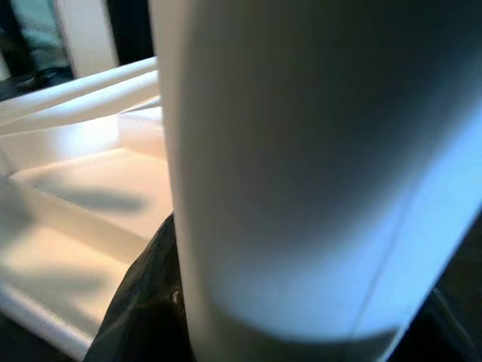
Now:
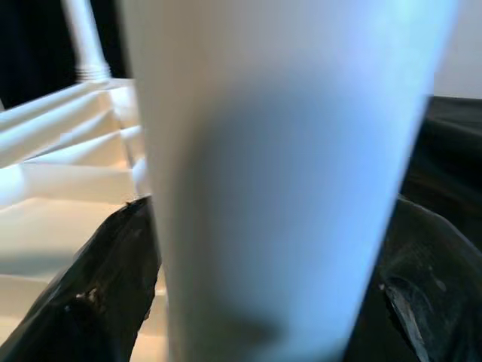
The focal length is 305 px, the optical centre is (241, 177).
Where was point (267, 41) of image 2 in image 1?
out of view
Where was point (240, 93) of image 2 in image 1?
out of view
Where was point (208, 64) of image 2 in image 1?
out of view
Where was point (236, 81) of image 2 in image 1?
out of view
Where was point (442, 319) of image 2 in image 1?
out of view
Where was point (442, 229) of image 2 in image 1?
on the gripper
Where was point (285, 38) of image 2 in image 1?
out of view
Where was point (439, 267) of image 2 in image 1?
on the gripper
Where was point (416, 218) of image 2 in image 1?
on the gripper
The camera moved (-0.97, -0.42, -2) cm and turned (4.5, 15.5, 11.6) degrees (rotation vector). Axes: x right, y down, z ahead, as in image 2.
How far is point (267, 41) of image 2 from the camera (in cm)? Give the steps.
Same point in image 1: out of view, so can't triangulate
Estimated depth ≈ 6.3 cm
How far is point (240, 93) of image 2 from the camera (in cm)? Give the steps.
Same point in image 1: out of view, so can't triangulate
Estimated depth ≈ 5.9 cm
